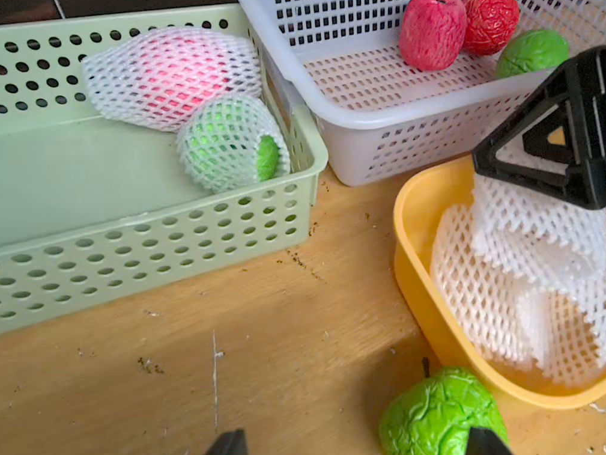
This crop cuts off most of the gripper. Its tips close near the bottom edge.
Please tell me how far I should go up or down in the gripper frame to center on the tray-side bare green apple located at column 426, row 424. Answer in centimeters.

8.0 down

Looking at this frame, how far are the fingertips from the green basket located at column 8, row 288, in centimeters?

22.9

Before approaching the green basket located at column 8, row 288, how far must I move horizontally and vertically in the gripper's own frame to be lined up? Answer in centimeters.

18.9 left, 4.3 down

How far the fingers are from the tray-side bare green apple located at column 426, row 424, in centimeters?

11.2

